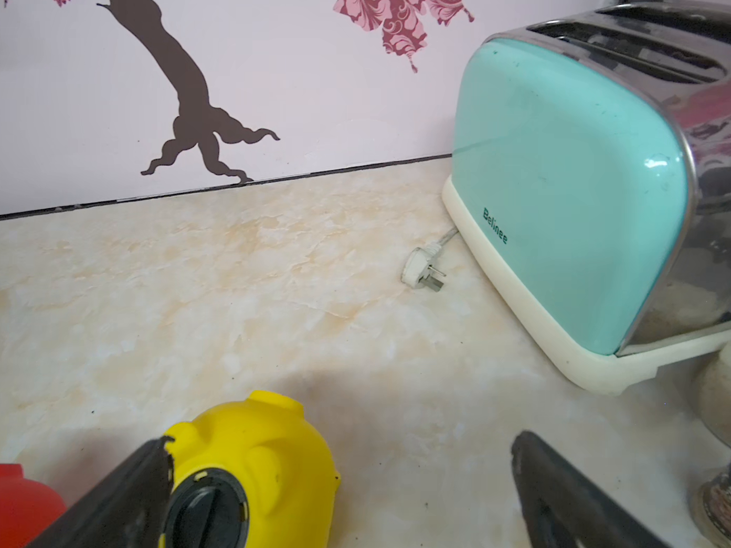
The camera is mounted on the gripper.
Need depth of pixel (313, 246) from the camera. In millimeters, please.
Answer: 444 mm or so.
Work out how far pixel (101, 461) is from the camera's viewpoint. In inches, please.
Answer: The camera is 11.4 in from pixel (101, 461).
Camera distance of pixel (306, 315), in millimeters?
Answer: Roughly 371 mm.
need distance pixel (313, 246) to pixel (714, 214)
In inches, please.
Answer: roughly 13.8 in
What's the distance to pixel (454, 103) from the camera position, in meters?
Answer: Close to 0.545 m.
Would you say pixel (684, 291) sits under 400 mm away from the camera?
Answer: yes
